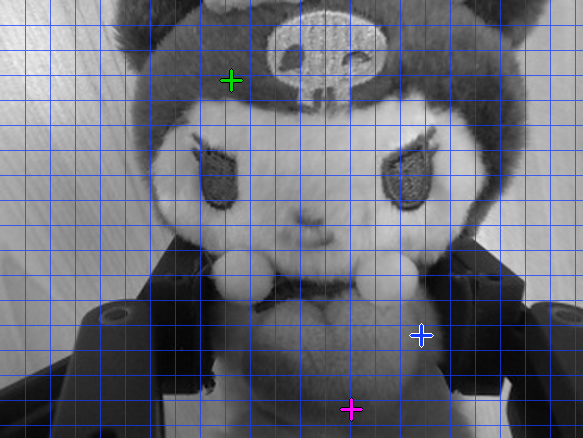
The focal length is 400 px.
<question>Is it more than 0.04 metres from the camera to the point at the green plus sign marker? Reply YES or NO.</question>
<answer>YES</answer>
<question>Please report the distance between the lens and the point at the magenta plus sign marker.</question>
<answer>~0.068 metres</answer>
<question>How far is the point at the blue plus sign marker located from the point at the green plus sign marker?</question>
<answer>~0.059 metres</answer>
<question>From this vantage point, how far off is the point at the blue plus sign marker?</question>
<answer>~0.079 metres</answer>
